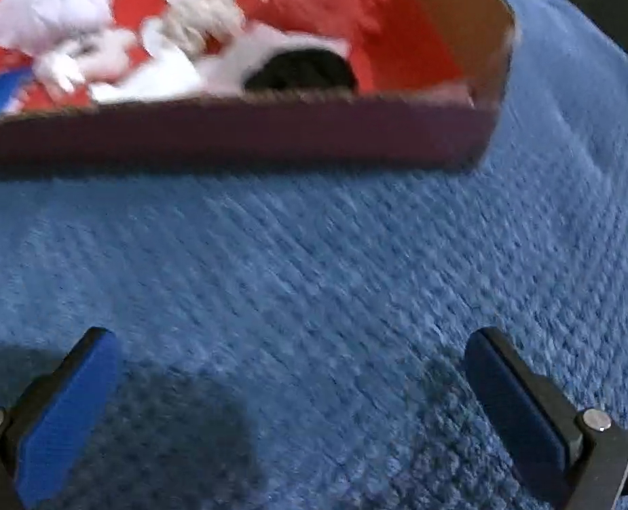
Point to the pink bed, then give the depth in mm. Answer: no pink bed visible
Work out how far the cardboard box located at 169,139 is from the camera's viewpoint. Give it in mm. Roughly is fine. Answer: 136
What's the distance to the blue blanket located at 358,251 from the camera position? Give it in mm. Roughly is fine. Answer: 141
Which is at a greater distance from the camera, the surface at 212,11 or the surface at 587,5? Answer: surface at 587,5
Do you have the beige knotted cloth in sight? (yes/no) Answer: yes
Give me the range from the camera to the surface at 351,318. Give it in mm. Roughly is fine. Answer: 128
